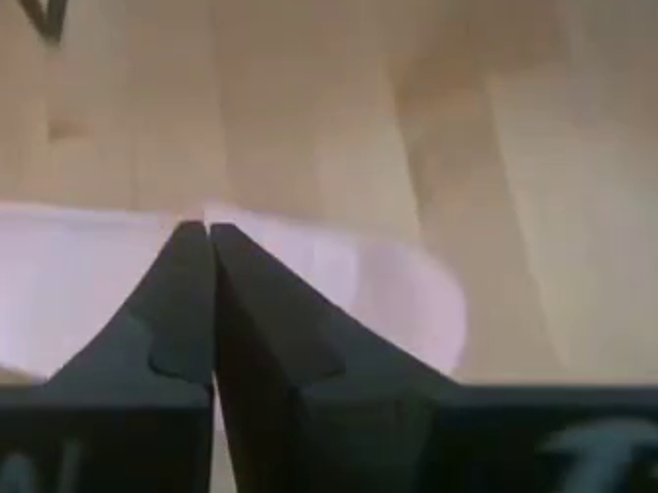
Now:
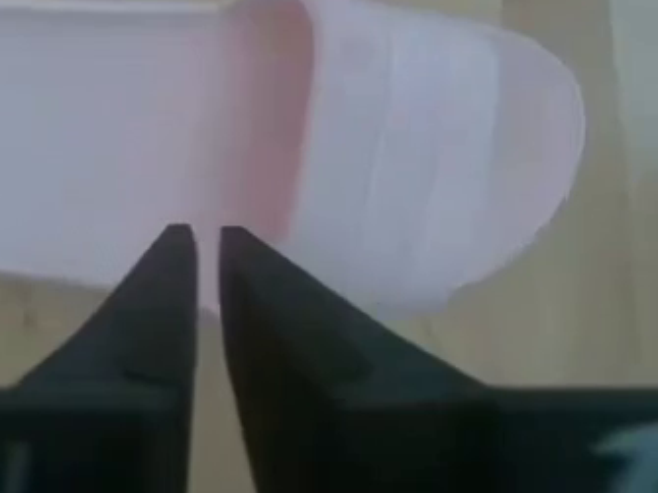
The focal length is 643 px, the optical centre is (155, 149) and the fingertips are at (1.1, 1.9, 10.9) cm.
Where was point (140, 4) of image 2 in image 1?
[146, 218]
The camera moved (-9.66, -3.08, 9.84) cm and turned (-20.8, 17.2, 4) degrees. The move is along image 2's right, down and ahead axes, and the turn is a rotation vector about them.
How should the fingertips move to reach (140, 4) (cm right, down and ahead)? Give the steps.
Match in image 1: (146, 218)
Lens distortion: small
Corrected for the turn = (146, 218) rotated by (20.8, -17.2, -4) degrees = (-63, -16)
Parallax in x = -63 − 140 = -203 px
Pixels from centre = -63 − 155 = -218 px
Depth = (focal length × move right − pixels from centre × move ahead) / parallax = (643 × (-9.66) − (-218) × 9.84) / (-203) = (-6211.38 − (-2145.12)) / (-203) = -4066.26 / (-203) = 20.0 cm
Right of the camera = (x − centre x) × depth / focal length = (140 − 155) × 20.0 / 643 = -0.5 cm
Down from the camera = (y − centre y) × depth / focal length = (4 − 149) × 20.0 / 643 = -4.5 cm
Offset = (right, down, depth) − fingertips = (-0.5, -4.5, 20.0) − (1.1, 1.9, 10.9) = (-1.6, -6.4, 9.1) cm
Would closing now pinch that exact spot? no
